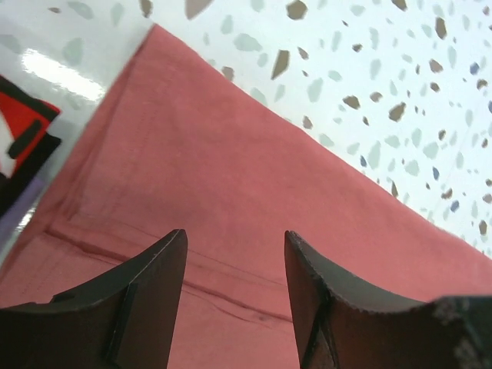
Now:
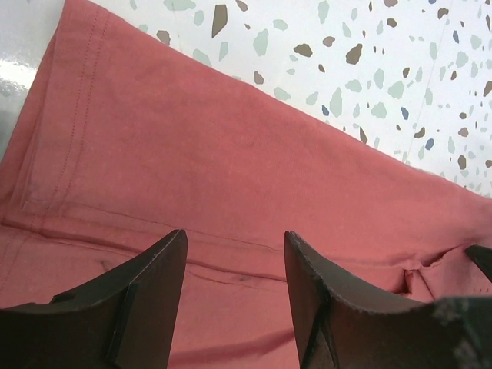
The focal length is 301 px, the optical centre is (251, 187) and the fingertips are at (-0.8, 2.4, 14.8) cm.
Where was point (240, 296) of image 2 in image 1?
[257, 335]
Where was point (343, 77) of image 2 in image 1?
[384, 132]
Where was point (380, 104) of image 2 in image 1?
[414, 161]
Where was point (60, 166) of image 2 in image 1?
[112, 183]
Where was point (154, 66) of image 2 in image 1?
[216, 100]
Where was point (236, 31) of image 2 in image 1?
[294, 76]
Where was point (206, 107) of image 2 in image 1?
[257, 144]
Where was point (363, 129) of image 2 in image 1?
[395, 184]
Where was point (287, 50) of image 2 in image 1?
[337, 100]
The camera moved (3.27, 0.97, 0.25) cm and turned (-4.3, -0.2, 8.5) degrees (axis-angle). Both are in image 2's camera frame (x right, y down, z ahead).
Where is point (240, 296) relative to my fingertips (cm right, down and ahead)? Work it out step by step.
In image 1: (257, 335)
Lens distortion: small
With the camera's turn undone = (257, 335) rotated by (4.3, 0.2, -8.5) degrees = (277, 306)
Shift in x = 277 − 240 = 37 px
Pixels from centre = 277 − 251 = 26 px
Depth = (focal length × move right − pixels from centre × move ahead) ÷ shift = (301 × 3.27 − 26 × 0.25) ÷ 37 = (984.27 − 6.5) ÷ 37 = 977.77 ÷ 37 = 26.4 cm
Right of the camera ≈ -0.9 cm
Down from the camera ≈ 9.7 cm
From the fingertips = (right, down, depth) − fingertips = (-0.9, 9.7, 26.4) − (-0.8, 2.4, 14.8) = (-0.1, 7.3, 11.6) cm
If I closed now, would that point be between the fingertips? no
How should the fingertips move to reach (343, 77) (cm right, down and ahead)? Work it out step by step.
In image 1: (384, 132)
Lens distortion: small
With the camera's turn undone = (384, 132) rotated by (4.3, 0.2, -8.5) degrees = (376, 89)
Shift in x = 376 − 343 = 33 px
Pixels from centre = 376 − 251 = 125 px
Depth = (focal length × move right − pixels from centre × move ahead) ÷ shift = (301 × 3.27 − 125 × 0.25) ÷ 33 = (984.27 − 31.25) ÷ 33 = 953.02 ÷ 33 = 28.9 cm
Right of the camera = (x − centre x) × depth ÷ focal length = (343 − 251) × 28.9 ÷ 301 = 8.8 cm
Down from the camera = (y − centre y) × depth ÷ focal length = (77 − 187) × 28.9 ÷ 301 = -10.6 cm
From the fingertips = (right, down, depth) − fingertips = (8.8, -10.6, 28.9) − (-0.8, 2.4, 14.8) = (9.6, -13.0, 14.1) cm
If I closed now, would that point be between the fingertips? no
